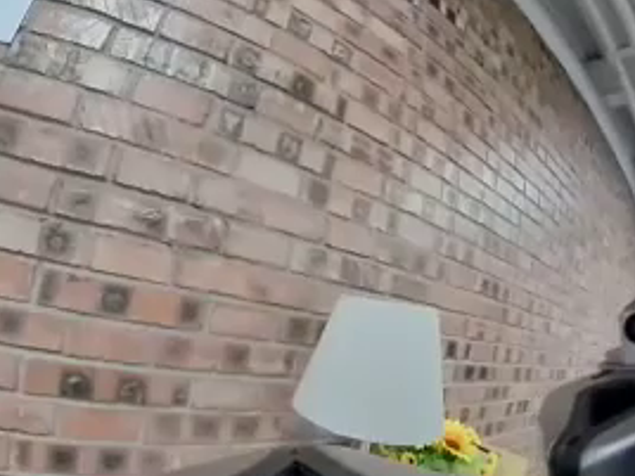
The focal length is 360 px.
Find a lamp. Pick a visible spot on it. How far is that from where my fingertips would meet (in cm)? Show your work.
Where the fingertips would meet: pixel (306, 434), depth ≈ 11.0 cm
Lamp: pixel (370, 370), depth ≈ 41.1 cm
Ahead = object depth - fingertip depth = 41.1 - 11.0 = 30.1 cm
Right of the fingertips ≈ 9.7 cm
Down from the fingertips ≈ 6.7 cm
Straight-line distance = sqrt(ahead^2 + right^2 + down^2) = sqrt(30.1^2 + 9.7^2 + 6.7^2) = 32.3 cm
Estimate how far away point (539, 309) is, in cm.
108.8
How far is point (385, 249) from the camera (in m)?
0.701
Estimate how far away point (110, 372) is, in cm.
46.0
